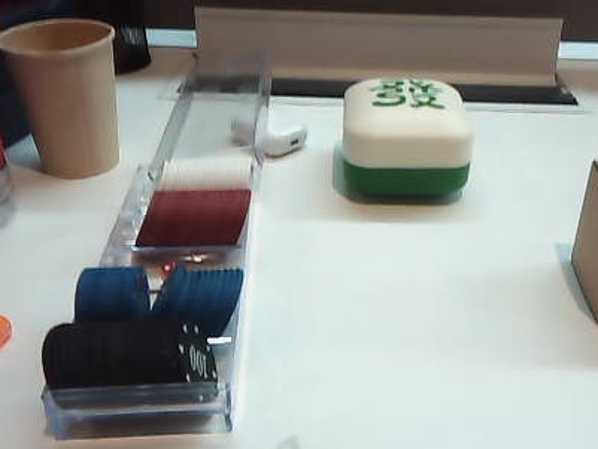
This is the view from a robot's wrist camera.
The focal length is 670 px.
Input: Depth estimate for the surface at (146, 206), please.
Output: 16.3 inches
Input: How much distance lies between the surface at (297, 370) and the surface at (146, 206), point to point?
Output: 5.9 inches
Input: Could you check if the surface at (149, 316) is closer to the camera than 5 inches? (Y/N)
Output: N
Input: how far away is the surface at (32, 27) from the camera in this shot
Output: 19.3 inches
